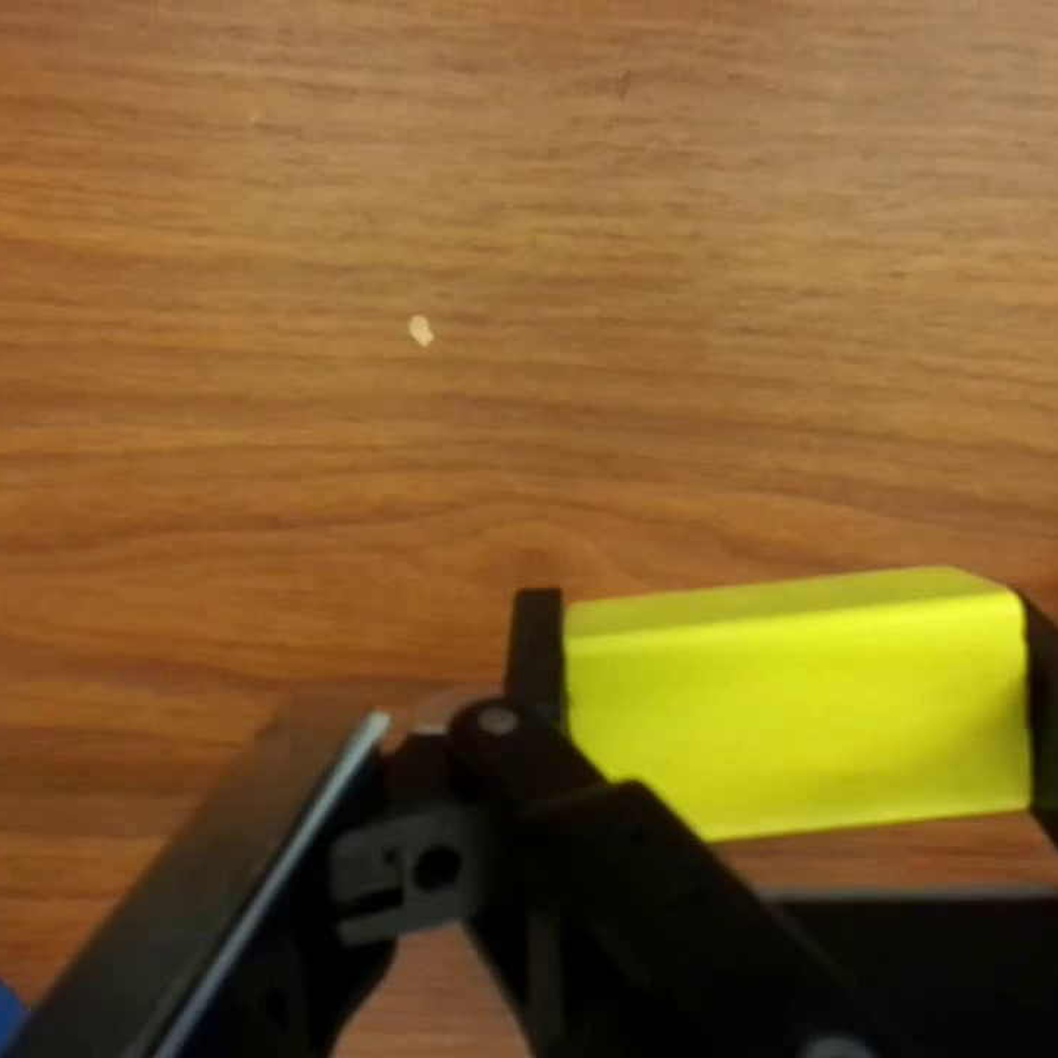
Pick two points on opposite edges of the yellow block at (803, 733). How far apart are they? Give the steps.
True span: about 3.5 cm
Endpoints: (788, 581), (813, 831)
Span in the image = sqrt((813 - 788)^2 + (831 - 581)^2) = 251 px
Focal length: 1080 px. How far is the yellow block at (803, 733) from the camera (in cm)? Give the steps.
Distance = focal length * true span / span in the image = 1080 * 3.5 / 251 = 15.1 cm
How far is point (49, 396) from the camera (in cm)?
21.0
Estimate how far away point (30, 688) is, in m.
0.216
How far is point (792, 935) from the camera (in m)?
0.080
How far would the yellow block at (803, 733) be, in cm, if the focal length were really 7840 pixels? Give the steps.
Distance = focal length * true span / span in the image = 7840 * 3.5 / 251 = 109.3 cm
